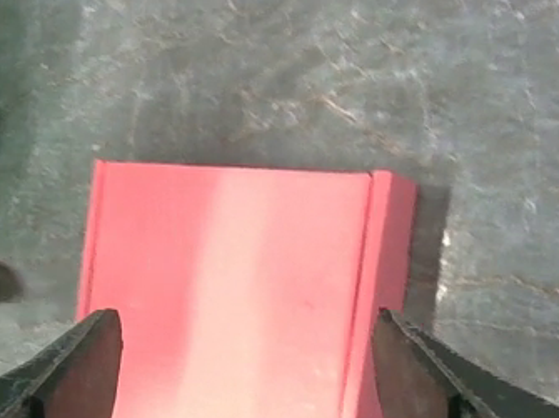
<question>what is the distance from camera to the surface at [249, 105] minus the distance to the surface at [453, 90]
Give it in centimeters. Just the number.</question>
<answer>4.4</answer>
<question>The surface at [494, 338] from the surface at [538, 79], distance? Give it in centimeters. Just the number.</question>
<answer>7.8</answer>
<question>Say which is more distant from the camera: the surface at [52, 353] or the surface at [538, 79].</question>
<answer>surface at [538, 79]</answer>
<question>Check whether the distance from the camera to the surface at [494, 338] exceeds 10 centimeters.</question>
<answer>Yes.</answer>
